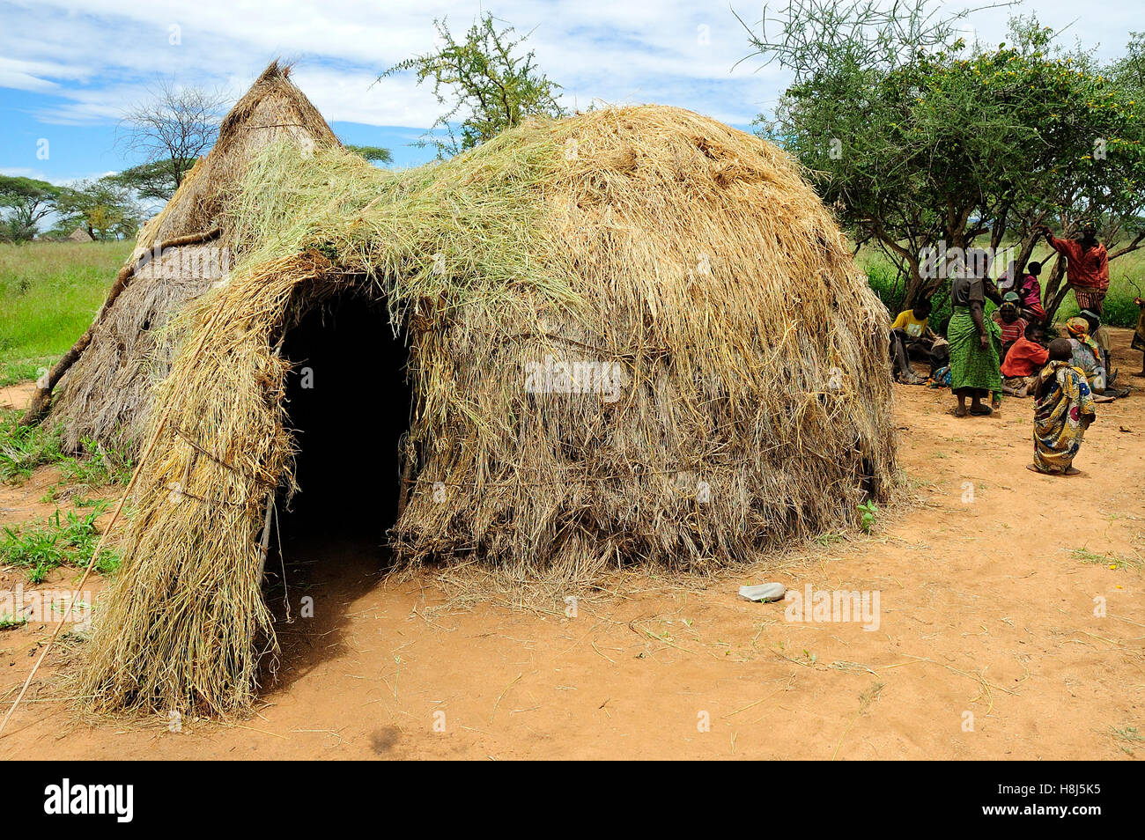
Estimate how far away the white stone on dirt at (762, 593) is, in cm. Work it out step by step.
Edge pixels: (738, 595), (786, 590)
Physical size ~ 32.2 cm
Size in the image = sqrt((786 - 738)**2 + (595 - 590)**2) = 48 px
Focal length ~ 760 px
Depth = focal length * physical size / size in the image = 760 * 32.2 / 48 = 509.8 cm
